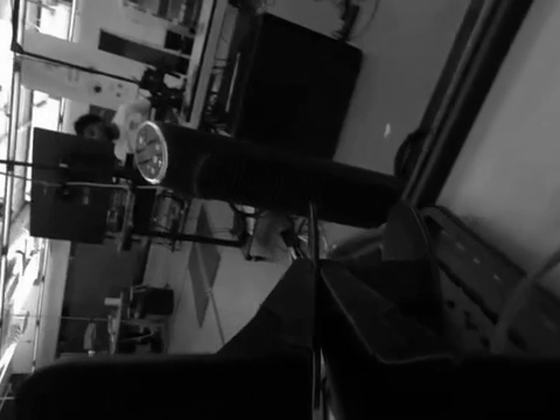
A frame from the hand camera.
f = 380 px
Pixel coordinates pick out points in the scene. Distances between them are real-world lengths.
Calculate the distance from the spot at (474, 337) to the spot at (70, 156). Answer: approx. 2.35 metres
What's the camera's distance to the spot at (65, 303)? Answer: approx. 4.51 metres
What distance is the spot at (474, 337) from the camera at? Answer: approx. 0.24 metres
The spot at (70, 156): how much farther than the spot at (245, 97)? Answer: approx. 0.35 metres
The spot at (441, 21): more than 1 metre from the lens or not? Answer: yes
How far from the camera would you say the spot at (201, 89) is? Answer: approx. 2.04 metres
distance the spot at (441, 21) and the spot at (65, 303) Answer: approx. 4.78 metres
